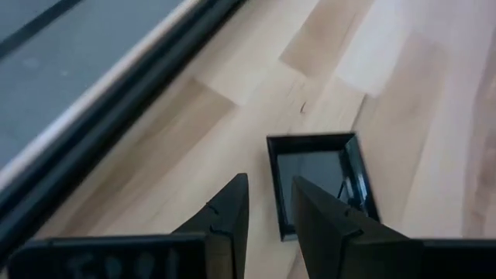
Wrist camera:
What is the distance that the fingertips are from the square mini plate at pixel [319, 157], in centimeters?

6.8 cm

